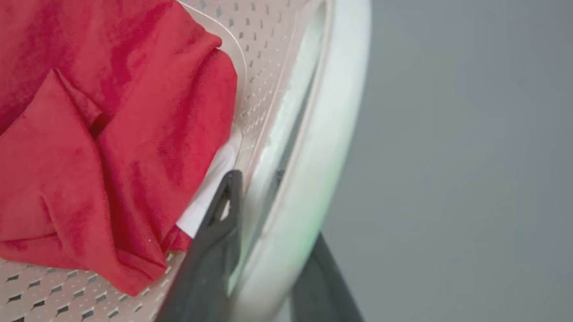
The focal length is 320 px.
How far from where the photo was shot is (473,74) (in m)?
0.455

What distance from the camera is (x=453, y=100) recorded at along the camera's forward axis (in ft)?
1.473

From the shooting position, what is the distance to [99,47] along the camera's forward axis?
19.0cm

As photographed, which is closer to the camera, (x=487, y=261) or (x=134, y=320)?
(x=134, y=320)

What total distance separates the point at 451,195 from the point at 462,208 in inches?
0.84

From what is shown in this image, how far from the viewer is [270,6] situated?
19.7cm

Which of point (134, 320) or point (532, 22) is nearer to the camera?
point (134, 320)

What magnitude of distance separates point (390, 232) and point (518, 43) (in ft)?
1.039

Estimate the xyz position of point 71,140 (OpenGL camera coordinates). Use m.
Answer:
(-0.121, 0.012, -0.169)

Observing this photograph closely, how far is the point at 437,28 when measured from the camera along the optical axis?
1.492ft

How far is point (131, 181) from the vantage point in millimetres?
175

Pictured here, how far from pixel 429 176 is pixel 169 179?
357 mm

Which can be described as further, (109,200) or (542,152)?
(542,152)

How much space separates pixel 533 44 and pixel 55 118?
57.4 centimetres

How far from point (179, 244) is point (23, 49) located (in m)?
0.152

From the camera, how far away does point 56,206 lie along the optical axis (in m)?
0.159

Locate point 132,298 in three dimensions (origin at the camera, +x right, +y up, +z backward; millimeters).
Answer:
(-88, -79, -174)

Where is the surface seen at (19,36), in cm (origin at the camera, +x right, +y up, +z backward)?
(-16.1, 7.6, -17.4)

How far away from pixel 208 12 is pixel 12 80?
0.460ft

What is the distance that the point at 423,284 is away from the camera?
419mm

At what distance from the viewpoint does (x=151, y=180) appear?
0.593ft
